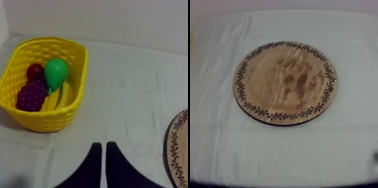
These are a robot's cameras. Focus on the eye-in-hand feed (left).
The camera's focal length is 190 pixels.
If you measured straight from the surface at (95,59) to the small red fruit at (34,71) with a ruler, what would you get, in cm? Tell me briefly.

Approximately 20.5 cm.

What's the depth to the green pear at (55,72), in cm? Tell me briefly.

46.9 cm, roughly.

Straight-line distance, the banana at (65,95) to the purple grapes at (31,96), in cm? Tell me briefly.

Roughly 9.4 cm in a straight line.

Could you work out the distance between the green pear at (55,72) and the surface at (14,165), in cm? Tell me briefly.

24.7 cm

Work out how far the purple grapes at (31,96) is from the camera's viewpoint. Answer in cm. Tell me briefly.

43.8 cm from the camera.

Could you estimate how far the banana at (65,95) is from the camera, in cm? Tell me briefly.

50.0 cm.

What is the depth value of the small red fruit at (34,71), in cm? Tell me briefly.

Estimated at 48.4 cm.

Depth estimate for the surface at (148,91), please. Answer in cm. Tell me briefly.

53.7 cm, roughly.

